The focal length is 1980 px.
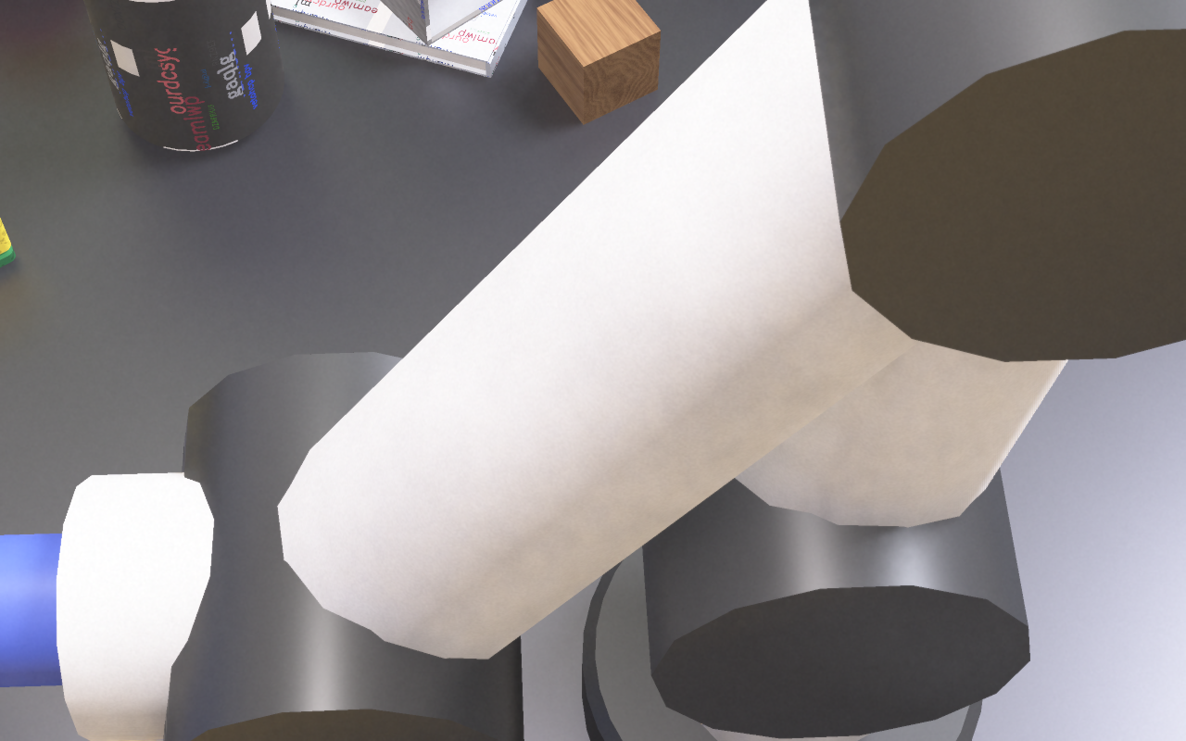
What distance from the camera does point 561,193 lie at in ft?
2.447

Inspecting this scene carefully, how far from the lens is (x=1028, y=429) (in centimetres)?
69.3

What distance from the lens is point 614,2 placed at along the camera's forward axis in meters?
0.751

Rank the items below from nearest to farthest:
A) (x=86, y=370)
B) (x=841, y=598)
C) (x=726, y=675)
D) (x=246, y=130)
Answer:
(x=841, y=598) < (x=726, y=675) < (x=86, y=370) < (x=246, y=130)

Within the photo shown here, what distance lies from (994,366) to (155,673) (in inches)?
9.34

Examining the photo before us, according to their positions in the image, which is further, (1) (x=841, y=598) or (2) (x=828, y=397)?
(1) (x=841, y=598)

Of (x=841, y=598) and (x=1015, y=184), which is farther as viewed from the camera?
(x=841, y=598)

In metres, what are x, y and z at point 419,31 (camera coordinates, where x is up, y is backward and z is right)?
(0.132, -0.769, -0.067)

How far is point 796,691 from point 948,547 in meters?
0.064

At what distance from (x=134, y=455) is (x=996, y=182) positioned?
1.403 feet

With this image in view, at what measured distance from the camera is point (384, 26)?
0.777m

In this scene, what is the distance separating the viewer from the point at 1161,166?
32.4 cm

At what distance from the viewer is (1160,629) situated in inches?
25.70

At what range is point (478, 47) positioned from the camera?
77.1 centimetres

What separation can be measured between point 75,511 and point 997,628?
240 millimetres

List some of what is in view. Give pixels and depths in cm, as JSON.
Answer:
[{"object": "cube", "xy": [598, 53], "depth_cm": 73.8}]

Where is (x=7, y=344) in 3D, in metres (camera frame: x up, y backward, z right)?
(0.009, -0.709, -0.209)

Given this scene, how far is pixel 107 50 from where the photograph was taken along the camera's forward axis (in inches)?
28.10
